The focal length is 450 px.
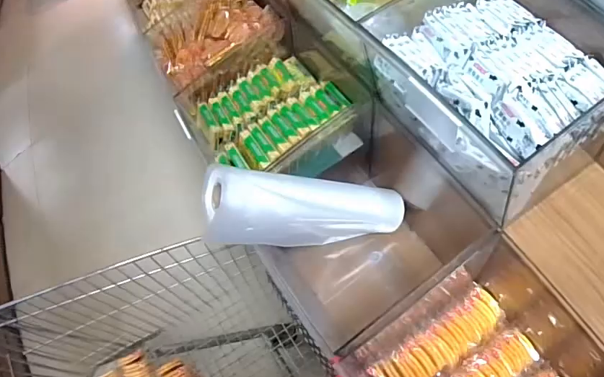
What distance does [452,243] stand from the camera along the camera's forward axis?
792mm

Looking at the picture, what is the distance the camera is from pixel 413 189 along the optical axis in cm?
80.6

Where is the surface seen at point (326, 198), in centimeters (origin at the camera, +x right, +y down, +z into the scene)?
(3.8, 1.5, 69.0)

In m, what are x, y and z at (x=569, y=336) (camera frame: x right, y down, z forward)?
(0.431, 0.242, 0.602)

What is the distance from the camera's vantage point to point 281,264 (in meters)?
0.77

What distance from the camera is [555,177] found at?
60.2cm

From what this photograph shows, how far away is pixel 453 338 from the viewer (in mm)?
642

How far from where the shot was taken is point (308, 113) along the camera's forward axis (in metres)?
0.80

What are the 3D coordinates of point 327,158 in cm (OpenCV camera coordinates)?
(4.7, -5.5, 81.4)

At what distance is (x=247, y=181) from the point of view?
0.61 metres

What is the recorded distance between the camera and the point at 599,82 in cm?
50.6

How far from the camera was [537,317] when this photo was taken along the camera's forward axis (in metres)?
0.64
